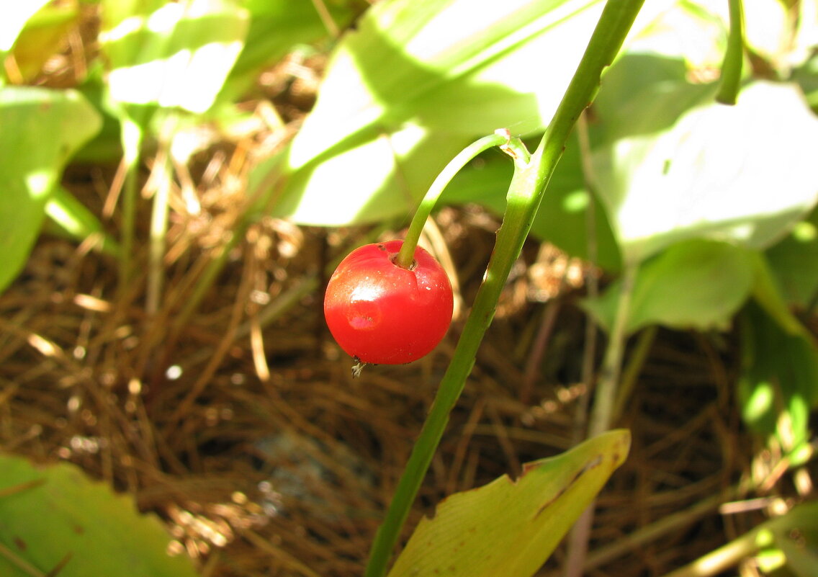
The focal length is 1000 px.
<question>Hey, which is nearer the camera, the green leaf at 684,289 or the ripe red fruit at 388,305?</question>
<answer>The ripe red fruit is nearer the lens.</answer>
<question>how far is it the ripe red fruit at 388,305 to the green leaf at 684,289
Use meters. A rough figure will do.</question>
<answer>Best guess: 0.06 meters.</answer>
